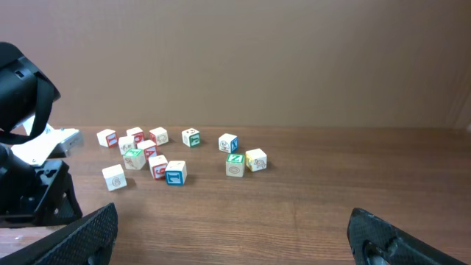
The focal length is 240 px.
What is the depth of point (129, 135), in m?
0.543
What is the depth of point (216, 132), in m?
0.612
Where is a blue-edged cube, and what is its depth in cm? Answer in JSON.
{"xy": [175, 170], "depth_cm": 40.9}
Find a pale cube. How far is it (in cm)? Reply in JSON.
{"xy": [113, 173], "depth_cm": 40.1}
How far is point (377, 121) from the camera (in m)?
0.613
